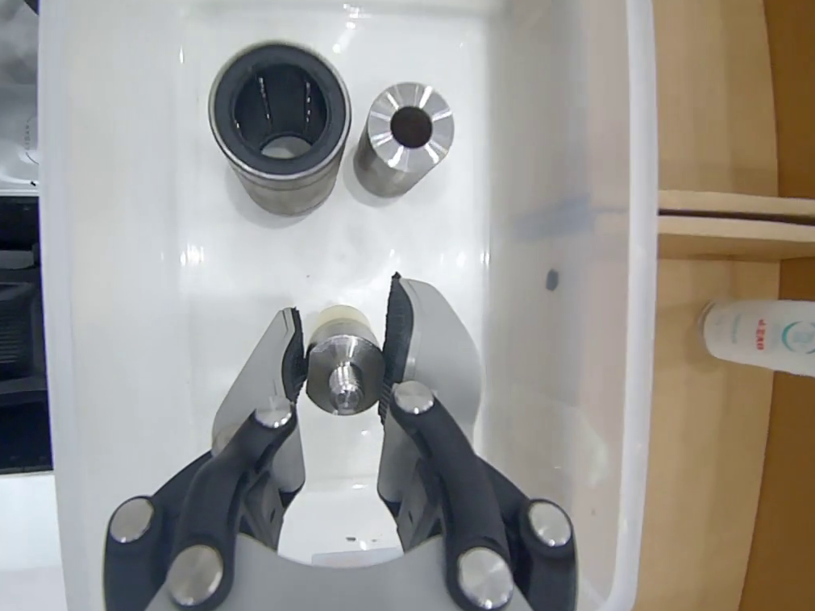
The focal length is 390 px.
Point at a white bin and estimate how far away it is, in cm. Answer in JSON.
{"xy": [519, 8], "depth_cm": 18.6}
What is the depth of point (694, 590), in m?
0.252
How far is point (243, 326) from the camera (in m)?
0.210
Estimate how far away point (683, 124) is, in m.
0.228
